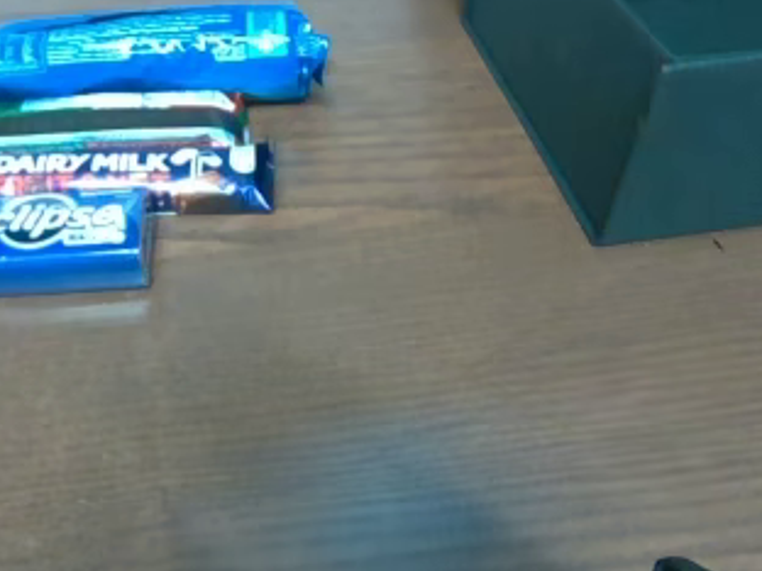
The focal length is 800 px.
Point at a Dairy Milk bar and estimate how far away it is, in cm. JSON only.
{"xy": [108, 169], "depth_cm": 32.9}
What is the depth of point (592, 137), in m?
0.297
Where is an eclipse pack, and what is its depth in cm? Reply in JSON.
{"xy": [45, 240], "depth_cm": 29.7}
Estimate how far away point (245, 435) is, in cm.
26.1
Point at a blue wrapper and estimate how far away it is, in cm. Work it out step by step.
Location: (130, 57)
Opposite edges: (127, 13), (128, 91)
Size in the image = sqrt((128 - 127)**2 + (91 - 13)**2) = 78 px
Real size ~ 3.7 cm
Depth = focal length * real size / size in the image = 800 * 3.7 / 78 = 37.9 cm
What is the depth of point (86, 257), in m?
0.294
